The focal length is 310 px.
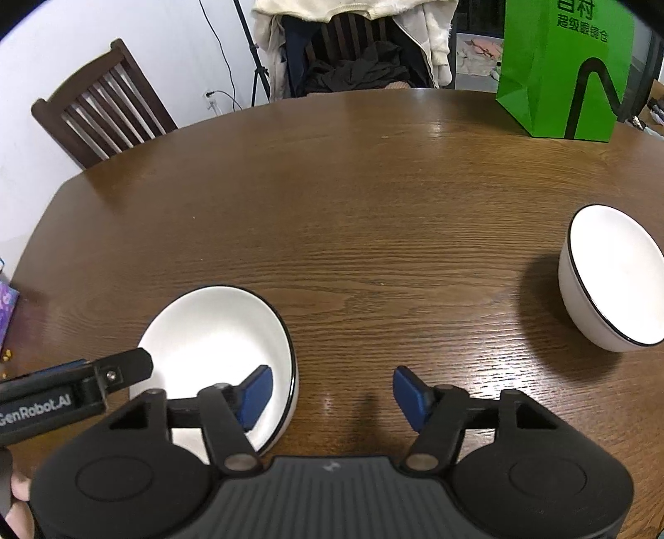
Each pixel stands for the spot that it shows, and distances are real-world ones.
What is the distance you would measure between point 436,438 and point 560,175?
0.34 meters

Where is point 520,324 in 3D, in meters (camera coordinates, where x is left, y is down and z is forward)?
(-0.138, 0.019, 0.198)

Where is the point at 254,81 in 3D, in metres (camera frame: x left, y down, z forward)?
(0.394, -1.098, 1.234)

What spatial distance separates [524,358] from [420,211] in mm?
152

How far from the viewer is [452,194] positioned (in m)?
0.26

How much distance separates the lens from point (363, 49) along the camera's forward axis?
32.49 inches

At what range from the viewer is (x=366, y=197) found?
0.28 meters

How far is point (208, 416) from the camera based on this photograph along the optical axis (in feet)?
0.24

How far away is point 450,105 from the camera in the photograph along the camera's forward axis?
33.5 cm

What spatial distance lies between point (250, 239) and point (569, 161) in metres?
0.38

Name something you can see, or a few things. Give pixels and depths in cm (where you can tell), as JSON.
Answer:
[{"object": "green bag", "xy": [569, 70]}, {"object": "white bowl", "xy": [610, 277]}, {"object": "table", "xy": [353, 207], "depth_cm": 27.3}]

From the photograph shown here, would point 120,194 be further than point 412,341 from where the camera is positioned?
Yes

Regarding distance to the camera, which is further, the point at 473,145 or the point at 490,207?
the point at 473,145

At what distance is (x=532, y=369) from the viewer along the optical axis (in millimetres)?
182

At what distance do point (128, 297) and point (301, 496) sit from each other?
31.3 cm

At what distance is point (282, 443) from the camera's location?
191 millimetres

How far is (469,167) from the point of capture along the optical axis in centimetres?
27.6

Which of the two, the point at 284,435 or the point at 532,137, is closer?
the point at 284,435
